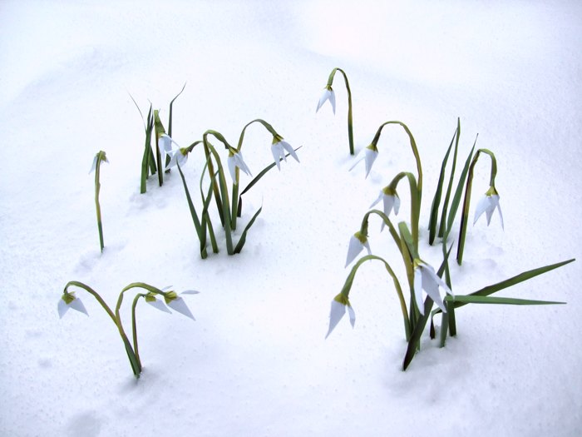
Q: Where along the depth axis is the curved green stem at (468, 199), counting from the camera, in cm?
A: 70.2 centimetres
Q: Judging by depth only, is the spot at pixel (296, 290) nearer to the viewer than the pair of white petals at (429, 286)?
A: No
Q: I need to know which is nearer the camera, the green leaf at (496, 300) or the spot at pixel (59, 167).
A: The green leaf at (496, 300)
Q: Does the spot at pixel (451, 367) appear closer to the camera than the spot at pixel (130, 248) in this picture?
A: Yes
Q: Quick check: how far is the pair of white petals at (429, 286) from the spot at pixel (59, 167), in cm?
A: 52.5 centimetres
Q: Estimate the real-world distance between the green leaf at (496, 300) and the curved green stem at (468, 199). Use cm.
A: 13.7 centimetres
